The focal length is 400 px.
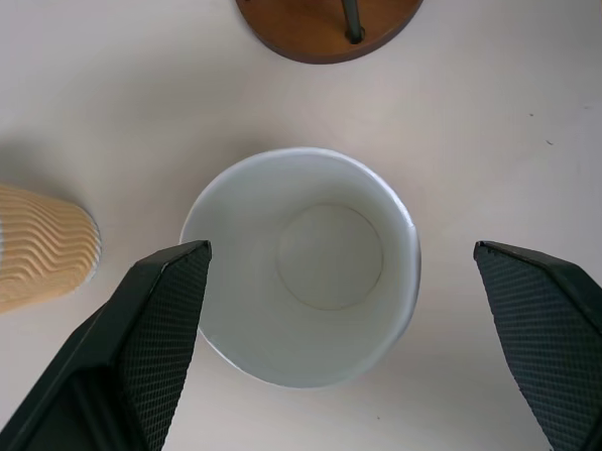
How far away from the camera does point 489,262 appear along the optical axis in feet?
0.321

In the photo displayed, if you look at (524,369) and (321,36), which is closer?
(524,369)

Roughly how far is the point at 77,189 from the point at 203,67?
0.356ft

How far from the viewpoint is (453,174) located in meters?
0.202

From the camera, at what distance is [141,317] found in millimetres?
64

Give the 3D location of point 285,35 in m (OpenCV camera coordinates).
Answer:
(-0.008, -0.103, 0.213)

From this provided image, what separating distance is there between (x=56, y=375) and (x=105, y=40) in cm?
25.0

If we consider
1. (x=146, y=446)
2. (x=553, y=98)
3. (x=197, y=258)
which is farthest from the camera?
(x=553, y=98)

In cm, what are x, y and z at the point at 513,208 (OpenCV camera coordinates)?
(10.5, -0.9, 19.6)

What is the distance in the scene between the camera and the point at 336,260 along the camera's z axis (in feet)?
0.693

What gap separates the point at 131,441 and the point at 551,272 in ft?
0.262

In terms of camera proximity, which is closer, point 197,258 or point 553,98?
point 197,258

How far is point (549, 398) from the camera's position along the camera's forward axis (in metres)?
0.074

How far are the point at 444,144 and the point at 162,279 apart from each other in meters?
0.171

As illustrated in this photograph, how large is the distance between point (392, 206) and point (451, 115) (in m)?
0.104

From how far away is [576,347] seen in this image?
6.7 cm

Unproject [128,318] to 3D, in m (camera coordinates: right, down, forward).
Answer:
(-0.028, 0.015, 0.063)

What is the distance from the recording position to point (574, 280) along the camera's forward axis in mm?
72

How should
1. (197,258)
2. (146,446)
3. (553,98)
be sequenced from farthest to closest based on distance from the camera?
1. (553,98)
2. (197,258)
3. (146,446)

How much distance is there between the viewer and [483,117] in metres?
0.200

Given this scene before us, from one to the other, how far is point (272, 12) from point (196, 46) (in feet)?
0.167

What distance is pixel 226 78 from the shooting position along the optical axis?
0.228 meters

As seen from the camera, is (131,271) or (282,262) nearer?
(131,271)
